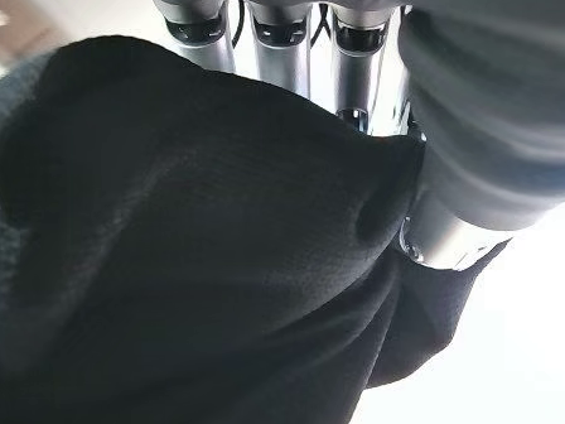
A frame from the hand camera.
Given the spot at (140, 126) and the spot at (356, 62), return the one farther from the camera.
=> the spot at (356, 62)
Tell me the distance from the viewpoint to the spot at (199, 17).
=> 8.7 cm
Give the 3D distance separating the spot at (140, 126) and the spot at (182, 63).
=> 1.8 cm
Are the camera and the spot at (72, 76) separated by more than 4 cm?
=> yep
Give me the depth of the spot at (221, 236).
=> 6.6 cm
